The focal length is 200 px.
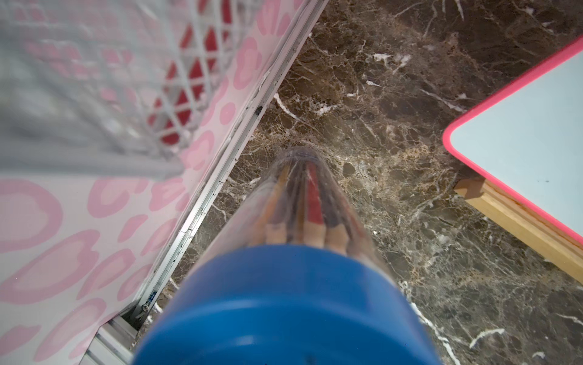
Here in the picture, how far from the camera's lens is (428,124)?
246mm

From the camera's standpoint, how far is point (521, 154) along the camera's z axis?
0.514ft

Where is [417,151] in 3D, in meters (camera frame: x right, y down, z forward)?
(0.161, -0.034, 0.247)

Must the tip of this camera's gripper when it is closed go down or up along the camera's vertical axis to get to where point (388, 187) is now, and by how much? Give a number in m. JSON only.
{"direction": "up", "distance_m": 0.044}

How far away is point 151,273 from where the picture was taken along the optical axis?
1.090 ft

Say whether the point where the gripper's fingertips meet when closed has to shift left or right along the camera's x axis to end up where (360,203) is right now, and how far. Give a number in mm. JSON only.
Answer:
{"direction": "right", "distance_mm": 94}

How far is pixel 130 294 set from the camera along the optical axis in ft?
1.057

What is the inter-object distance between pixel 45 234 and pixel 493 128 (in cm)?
36.0

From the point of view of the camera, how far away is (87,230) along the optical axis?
0.195 m

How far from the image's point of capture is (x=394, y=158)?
0.251 meters

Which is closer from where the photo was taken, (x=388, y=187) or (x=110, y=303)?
(x=388, y=187)

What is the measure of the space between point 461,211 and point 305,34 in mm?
282

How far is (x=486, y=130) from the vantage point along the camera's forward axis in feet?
0.526

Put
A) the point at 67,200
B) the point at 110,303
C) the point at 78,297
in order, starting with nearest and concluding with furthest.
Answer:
the point at 67,200 → the point at 78,297 → the point at 110,303

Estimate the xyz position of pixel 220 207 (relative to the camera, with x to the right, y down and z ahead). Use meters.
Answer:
(-0.088, 0.033, 0.281)

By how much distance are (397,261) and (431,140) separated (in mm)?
143

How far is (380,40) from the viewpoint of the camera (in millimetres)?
254

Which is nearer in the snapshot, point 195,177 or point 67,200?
point 67,200

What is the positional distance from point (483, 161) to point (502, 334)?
20.2 cm

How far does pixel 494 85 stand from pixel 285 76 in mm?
247

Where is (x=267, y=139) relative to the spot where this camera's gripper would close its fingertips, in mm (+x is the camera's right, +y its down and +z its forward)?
(-23, -103, 178)

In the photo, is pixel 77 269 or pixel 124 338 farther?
pixel 124 338

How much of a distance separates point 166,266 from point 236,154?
19.3 cm

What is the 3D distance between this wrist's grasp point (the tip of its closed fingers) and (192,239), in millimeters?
234

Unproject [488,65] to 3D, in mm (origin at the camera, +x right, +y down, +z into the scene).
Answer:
(238, -127, 237)

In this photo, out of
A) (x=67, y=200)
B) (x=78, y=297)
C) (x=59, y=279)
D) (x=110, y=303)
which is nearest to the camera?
(x=67, y=200)

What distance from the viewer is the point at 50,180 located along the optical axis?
147 mm
